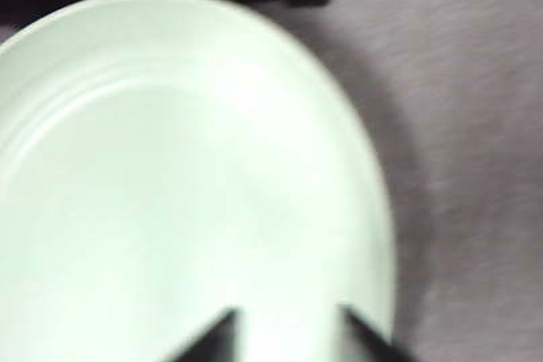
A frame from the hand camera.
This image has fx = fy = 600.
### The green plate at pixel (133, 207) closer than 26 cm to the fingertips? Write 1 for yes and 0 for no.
1

